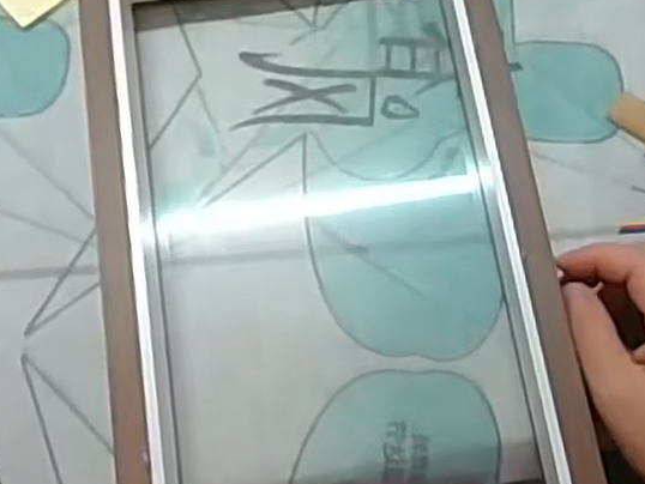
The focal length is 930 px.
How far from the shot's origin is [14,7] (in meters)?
0.516

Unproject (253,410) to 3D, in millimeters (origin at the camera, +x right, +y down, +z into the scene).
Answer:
(-32, 80, 447)

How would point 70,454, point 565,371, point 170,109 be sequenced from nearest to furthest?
point 565,371, point 70,454, point 170,109

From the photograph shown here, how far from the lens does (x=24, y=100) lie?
50.1 centimetres

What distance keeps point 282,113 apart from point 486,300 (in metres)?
0.145

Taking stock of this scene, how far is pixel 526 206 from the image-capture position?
42.2 centimetres

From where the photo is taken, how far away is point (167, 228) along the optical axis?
1.523 feet

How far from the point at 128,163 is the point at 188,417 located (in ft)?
0.400

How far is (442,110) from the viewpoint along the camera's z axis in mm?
482

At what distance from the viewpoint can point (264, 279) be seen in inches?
18.09

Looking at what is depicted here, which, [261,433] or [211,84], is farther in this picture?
[211,84]

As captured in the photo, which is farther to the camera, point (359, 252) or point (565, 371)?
point (359, 252)

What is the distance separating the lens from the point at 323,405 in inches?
17.51

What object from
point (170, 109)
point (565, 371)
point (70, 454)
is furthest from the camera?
point (170, 109)

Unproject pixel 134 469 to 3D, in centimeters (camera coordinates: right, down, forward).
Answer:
(-7.7, 9.4, 39.4)

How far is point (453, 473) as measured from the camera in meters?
0.432

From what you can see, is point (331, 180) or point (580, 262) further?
point (331, 180)

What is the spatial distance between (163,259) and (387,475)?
0.489 feet

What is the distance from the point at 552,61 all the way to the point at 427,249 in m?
0.125

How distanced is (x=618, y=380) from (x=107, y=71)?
0.907 feet

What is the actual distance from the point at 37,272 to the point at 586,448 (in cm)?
27.6

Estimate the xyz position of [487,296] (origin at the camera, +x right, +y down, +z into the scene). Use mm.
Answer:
(82, 27, 453)

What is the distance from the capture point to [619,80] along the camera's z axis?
0.485 meters
